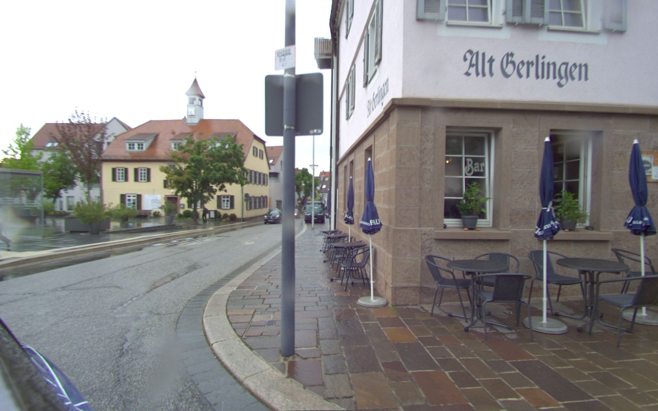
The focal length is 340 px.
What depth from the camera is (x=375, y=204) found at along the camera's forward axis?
20.5ft

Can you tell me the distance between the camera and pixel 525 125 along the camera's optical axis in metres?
4.94

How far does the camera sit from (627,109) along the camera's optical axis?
4.98 metres

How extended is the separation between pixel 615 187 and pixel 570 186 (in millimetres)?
695

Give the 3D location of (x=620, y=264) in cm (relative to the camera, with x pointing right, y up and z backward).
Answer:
(432, -85, -499)

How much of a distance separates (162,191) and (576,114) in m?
41.0

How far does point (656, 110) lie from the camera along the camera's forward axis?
500 centimetres

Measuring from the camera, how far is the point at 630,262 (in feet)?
16.6

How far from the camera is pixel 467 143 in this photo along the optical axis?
5.24 metres

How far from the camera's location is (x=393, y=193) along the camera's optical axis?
16.5 ft

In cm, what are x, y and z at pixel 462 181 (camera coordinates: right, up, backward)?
(213, 34, -523)

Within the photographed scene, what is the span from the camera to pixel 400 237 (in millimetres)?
4816

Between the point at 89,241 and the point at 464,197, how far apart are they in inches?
726

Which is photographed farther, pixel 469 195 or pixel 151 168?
pixel 151 168

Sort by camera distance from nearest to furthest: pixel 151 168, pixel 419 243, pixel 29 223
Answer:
pixel 419 243 < pixel 29 223 < pixel 151 168

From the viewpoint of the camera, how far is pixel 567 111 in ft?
16.1

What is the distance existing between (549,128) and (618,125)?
3.47 ft

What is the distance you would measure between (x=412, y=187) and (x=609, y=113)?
121 inches

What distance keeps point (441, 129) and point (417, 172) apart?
2.29ft

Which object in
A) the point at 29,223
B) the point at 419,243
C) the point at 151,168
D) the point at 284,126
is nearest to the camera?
the point at 284,126

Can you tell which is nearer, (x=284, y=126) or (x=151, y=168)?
(x=284, y=126)

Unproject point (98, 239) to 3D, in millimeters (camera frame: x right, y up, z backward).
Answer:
(-11311, -1704, -17131)

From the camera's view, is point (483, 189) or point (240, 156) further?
point (240, 156)
